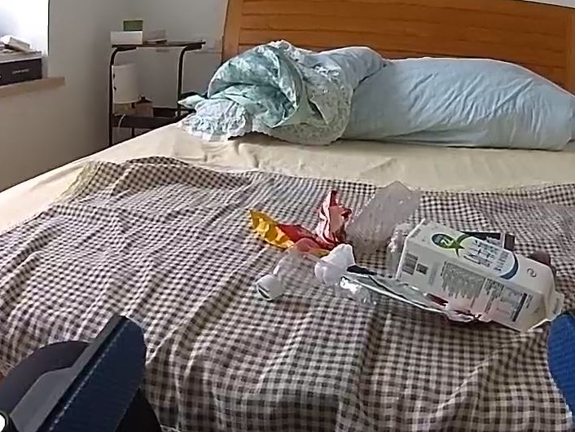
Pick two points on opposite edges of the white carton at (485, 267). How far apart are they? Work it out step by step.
Real size ~ 9.8 cm
Endpoints: (468, 310), (496, 244)
Apparent size = sqrt((496 - 468)**2 + (310 - 244)**2) = 72 px
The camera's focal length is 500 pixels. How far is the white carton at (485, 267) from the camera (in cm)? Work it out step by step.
Depth = focal length * real size / apparent size = 500 * 9.8 / 72 = 68.1 cm
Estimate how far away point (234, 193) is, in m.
1.06
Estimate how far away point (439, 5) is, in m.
2.25
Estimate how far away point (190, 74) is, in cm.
222.3
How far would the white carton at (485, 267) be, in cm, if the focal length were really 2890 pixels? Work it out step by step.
Depth = focal length * real size / apparent size = 2890 * 9.8 / 72 = 393.4 cm
